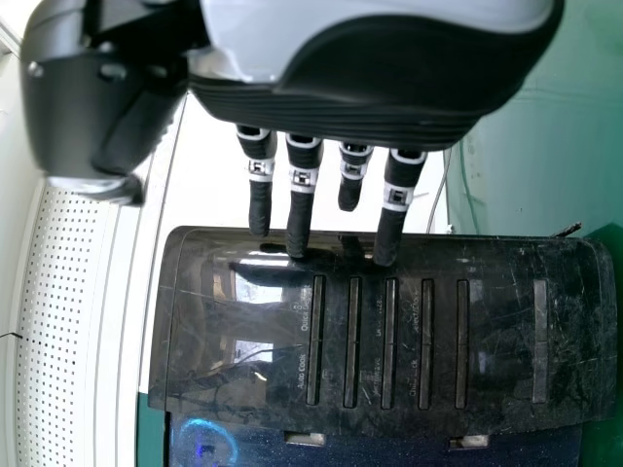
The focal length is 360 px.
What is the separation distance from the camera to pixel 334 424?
15.0cm

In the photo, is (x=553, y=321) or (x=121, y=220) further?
(x=121, y=220)

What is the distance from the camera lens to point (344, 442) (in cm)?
17.2

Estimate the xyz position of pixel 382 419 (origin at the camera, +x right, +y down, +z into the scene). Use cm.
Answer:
(2.7, 9.9, 14.9)

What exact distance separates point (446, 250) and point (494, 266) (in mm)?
27

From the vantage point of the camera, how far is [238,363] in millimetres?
163

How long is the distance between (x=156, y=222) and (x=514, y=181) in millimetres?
694

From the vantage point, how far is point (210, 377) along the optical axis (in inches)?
6.35

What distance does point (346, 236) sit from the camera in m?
0.18

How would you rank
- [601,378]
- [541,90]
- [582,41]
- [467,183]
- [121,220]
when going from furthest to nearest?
[121,220], [467,183], [541,90], [582,41], [601,378]

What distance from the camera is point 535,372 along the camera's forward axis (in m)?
0.15

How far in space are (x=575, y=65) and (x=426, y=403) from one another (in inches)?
9.82

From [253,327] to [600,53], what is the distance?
271 millimetres

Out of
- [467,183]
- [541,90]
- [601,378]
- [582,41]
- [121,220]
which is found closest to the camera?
[601,378]

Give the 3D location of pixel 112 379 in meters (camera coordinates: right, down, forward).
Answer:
(-0.439, 0.351, 0.603)

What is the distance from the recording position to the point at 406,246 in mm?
178

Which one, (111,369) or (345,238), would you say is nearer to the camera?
(345,238)

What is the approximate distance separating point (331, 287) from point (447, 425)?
0.09 m

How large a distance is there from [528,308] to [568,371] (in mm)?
43

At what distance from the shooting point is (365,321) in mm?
166

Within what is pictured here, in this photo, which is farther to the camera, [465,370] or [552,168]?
[552,168]

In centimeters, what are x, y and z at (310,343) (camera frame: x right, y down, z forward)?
(-0.7, 6.4, 16.3)

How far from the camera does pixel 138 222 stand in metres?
0.73
